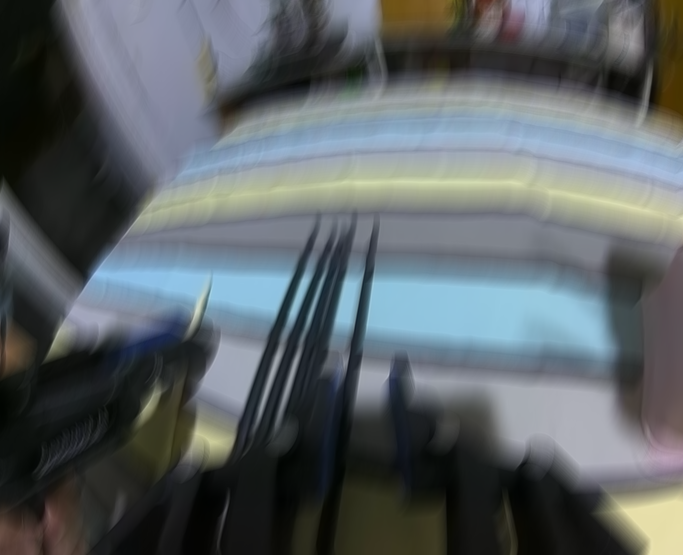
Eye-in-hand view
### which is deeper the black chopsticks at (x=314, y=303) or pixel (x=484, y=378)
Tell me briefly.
I think the black chopsticks at (x=314, y=303).

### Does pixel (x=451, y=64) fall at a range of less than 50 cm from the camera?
no

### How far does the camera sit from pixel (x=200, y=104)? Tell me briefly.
About 108.2 cm from the camera.

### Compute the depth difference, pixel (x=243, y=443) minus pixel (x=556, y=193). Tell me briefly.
My estimate is -4.6 cm.

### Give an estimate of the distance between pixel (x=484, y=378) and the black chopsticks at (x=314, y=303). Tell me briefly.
That's roughly 9.3 cm.

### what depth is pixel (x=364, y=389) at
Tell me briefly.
I'd say 12.5 cm.

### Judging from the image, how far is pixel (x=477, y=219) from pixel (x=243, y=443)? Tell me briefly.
My estimate is 17.5 cm.

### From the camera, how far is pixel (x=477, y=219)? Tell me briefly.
About 17.0 cm.

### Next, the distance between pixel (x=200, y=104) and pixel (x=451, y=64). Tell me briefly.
It comes to 107.6 cm.

